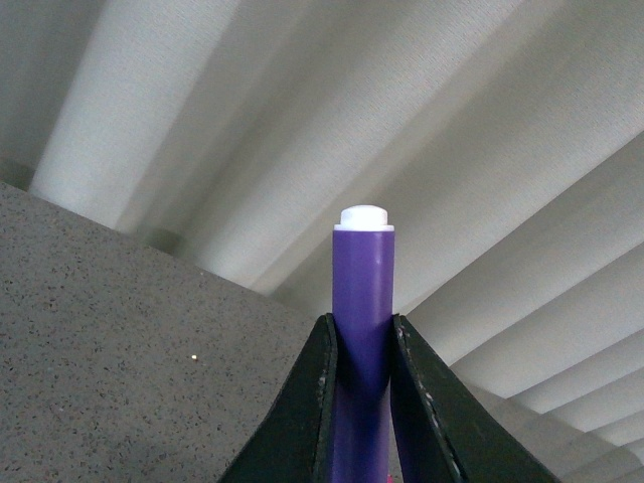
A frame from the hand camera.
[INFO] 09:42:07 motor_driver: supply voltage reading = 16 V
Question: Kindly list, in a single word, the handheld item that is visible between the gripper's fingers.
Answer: Marker

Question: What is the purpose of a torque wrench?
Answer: A torque wrench is used to tighten a fastener to a specified torque.

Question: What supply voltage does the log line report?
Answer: The reported supply voltage is 16 V.

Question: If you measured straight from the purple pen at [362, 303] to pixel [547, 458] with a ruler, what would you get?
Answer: about 0.677 metres

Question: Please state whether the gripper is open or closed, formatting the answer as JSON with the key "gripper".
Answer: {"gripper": "closed"}

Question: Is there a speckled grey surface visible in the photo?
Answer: Yes, there is.

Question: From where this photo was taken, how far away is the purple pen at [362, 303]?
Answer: about 0.091 metres

